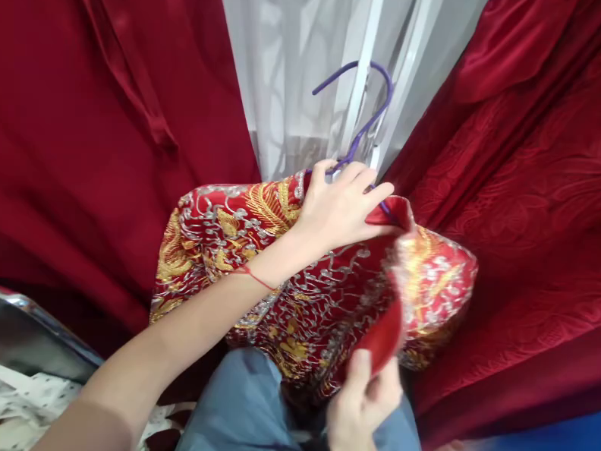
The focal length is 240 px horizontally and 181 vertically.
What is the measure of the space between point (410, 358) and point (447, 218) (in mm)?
437

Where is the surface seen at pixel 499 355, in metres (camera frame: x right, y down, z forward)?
(0.233, 0.201, 0.245)

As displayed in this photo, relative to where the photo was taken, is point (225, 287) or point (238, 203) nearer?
point (225, 287)

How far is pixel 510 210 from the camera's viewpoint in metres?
0.24

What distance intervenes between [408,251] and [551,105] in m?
0.21

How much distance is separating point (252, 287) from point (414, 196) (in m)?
0.28

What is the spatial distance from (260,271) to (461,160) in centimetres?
28.1

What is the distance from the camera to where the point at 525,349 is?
0.22 m

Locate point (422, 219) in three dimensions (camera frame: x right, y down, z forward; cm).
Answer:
(17.8, -1.1, 34.0)

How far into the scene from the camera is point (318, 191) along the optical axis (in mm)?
241

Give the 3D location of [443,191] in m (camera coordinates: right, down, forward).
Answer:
(0.185, -0.058, 0.306)

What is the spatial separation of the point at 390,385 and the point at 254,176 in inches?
20.07

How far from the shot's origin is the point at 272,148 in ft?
1.78

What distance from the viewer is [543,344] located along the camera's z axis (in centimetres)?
20.8

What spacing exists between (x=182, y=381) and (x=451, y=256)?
981mm

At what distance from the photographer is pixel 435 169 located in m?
0.31

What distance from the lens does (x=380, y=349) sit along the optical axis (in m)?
0.20

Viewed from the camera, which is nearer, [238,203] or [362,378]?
[362,378]

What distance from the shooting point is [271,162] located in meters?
0.57

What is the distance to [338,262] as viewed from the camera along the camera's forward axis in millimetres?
315
